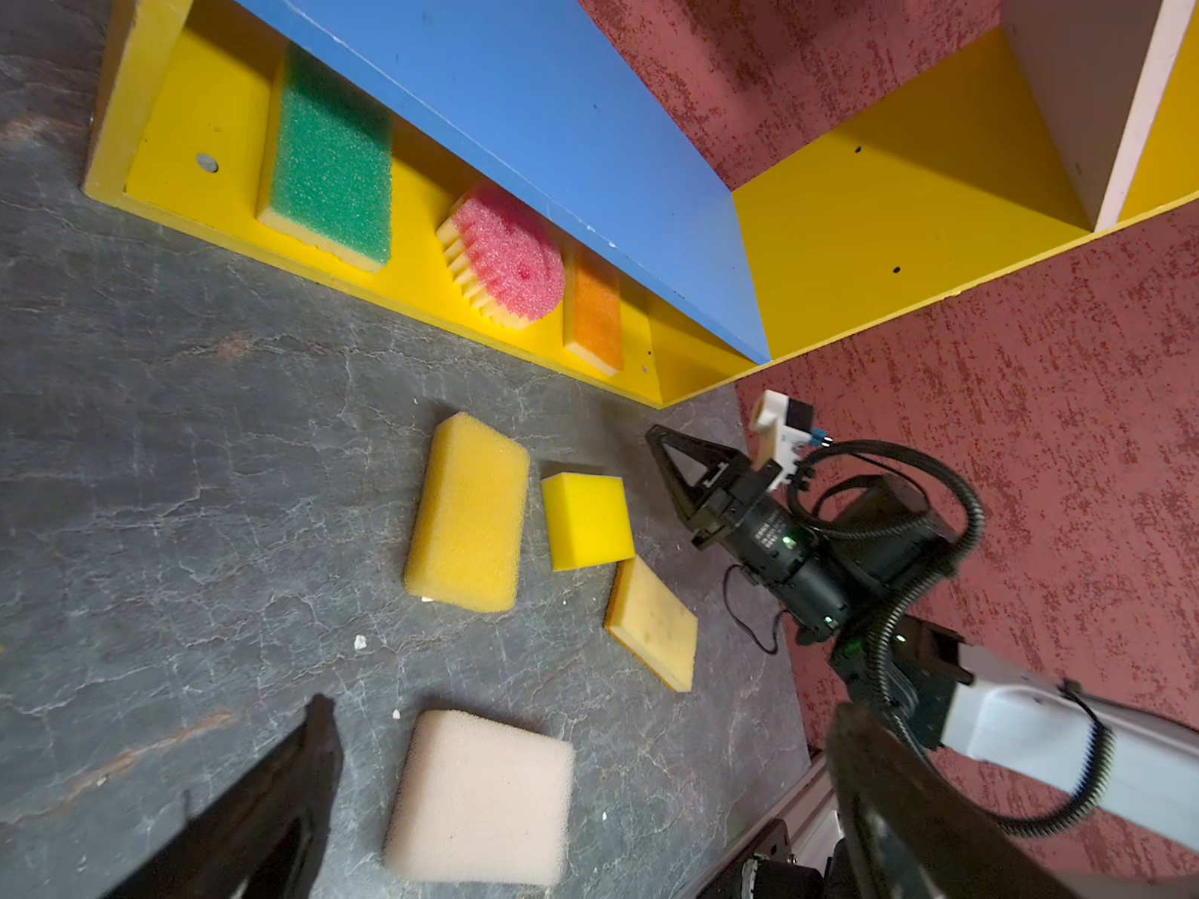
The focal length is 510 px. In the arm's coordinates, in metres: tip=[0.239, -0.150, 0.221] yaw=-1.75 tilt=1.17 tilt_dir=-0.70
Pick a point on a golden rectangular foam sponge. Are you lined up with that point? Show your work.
Golden rectangular foam sponge: pixel (652, 622)
Where the gripper would land if lowered straight down: (198, 728)
Gap right in the picture ≈ 0.320 m
Gap up in the picture ≈ 0.071 m
Picture right, in the arm's axes = (cos(yaw), sin(yaw)) = (cos(-1.75), sin(-1.75)) = (-0.178, -0.984)
Picture up, in the arm's axes = (-sin(yaw), cos(yaw)) = (0.984, -0.178)
Move = gap right × picture right + gap up × picture up = 0.320 × (-0.178, -0.984) + 0.071 × (0.984, -0.178) = (0.013, -0.328) m
New position = tip + move = (0.239, -0.150) + (0.013, -0.328) = (0.252, -0.478) m
Length of the move = √(0.013² + (-0.328)²) = 0.328 m
Lined up (within 0.02 m)? 0.328 ≥ 0.02, so no
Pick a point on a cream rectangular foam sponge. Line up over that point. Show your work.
Cream rectangular foam sponge: pixel (482, 803)
Where the gripper would land if lowered straight down: (198, 728)
Gap right in the picture ≈ 0.137 m
Gap up in the picture ≈ -0.038 m
Picture right, in the arm's axes = (cos(yaw), sin(yaw)) = (cos(-1.75), sin(-1.75)) = (-0.178, -0.984)
Picture up, in the arm's axes = (-sin(yaw), cos(yaw)) = (0.984, -0.178)
Move = gap right × picture right + gap up × picture up = 0.137 × (-0.178, -0.984) + (-0.038) × (0.984, -0.178) = (-0.062, -0.128) m
New position = tip + move = (0.239, -0.150) + (-0.062, -0.128) = (0.177, -0.278) m
Length of the move = √((-0.062)² + (-0.128)²) = 0.142 m
Lined up before moving (within 0.02 m)? 0.142 ≥ 0.02, so no
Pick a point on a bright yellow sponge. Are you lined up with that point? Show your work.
Bright yellow sponge: pixel (462, 566)
Where the gripper would land if lowered straight down: (198, 728)
Gap right in the picture ≈ 0.108 m
Gap up in the picture ≈ 0.079 m
Picture right, in the arm's axes = (cos(yaw), sin(yaw)) = (cos(-1.75), sin(-1.75)) = (-0.178, -0.984)
Picture up, in the arm's axes = (-sin(yaw), cos(yaw)) = (0.984, -0.178)
Move = gap right × picture right + gap up × picture up = 0.108 × (-0.178, -0.984) + 0.079 × (0.984, -0.178) = (0.059, -0.120) m
New position = tip + move = (0.239, -0.150) + (0.059, -0.120) = (0.298, -0.270) m
Length of the move = √(0.059² + (-0.120)²) = 0.134 m
Lined up (within 0.02 m)? 0.134 ≥ 0.02, so no
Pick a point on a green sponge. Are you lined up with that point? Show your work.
Green sponge: pixel (327, 135)
Where the gripper would land if lowered straight down: (198, 728)
Gap right in the picture ≈ -0.028 m, ignoring height (the point only appears right of the landing spot because of the viewpoint)
Gap up in the picture ≈ 0.299 m
Picture right, in the arm's axes = (cos(yaw), sin(yaw)) = (cos(-1.75), sin(-1.75)) = (-0.178, -0.984)
Picture up, in the arm's axes = (-sin(yaw), cos(yaw)) = (0.984, -0.178)
Move = gap right × picture right + gap up × picture up = -0.028 × (-0.178, -0.984) + 0.299 × (0.984, -0.178) = (0.299, -0.026) m
New position = tip + move = (0.239, -0.150) + (0.299, -0.026) = (0.538, -0.176) m
Length of the move = √(0.299² + (-0.026)²) = 0.300 m
Lined up (within 0.02 m)? 0.300 ≥ 0.02, so no
